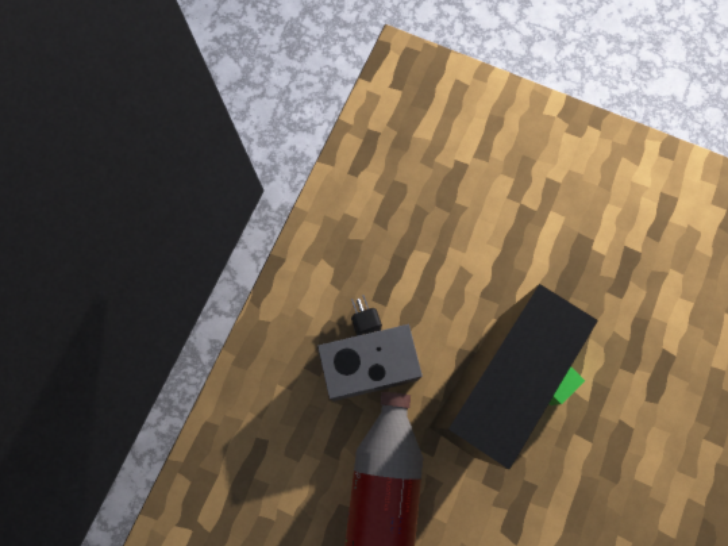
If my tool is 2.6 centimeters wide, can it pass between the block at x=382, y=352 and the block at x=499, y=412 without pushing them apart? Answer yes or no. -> Yes
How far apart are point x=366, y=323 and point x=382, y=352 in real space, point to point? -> 4.2 centimeters
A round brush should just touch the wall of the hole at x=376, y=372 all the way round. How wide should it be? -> 1.7 centimeters
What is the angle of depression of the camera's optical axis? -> 74°
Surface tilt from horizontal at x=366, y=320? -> 1°
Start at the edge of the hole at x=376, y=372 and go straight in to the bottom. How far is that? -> 2.0 centimeters
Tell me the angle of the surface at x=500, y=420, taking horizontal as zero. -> 0°
